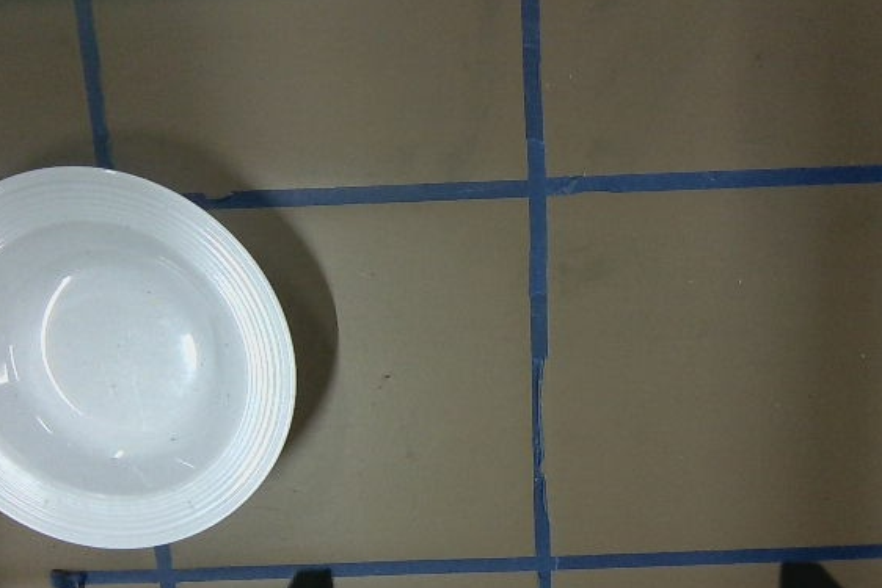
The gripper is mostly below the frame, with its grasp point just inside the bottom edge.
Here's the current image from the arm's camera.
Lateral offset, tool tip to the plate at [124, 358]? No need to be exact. Left 24 centimetres
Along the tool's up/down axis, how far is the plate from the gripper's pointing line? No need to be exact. Up 1 centimetre
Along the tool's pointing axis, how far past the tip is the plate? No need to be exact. 28 centimetres
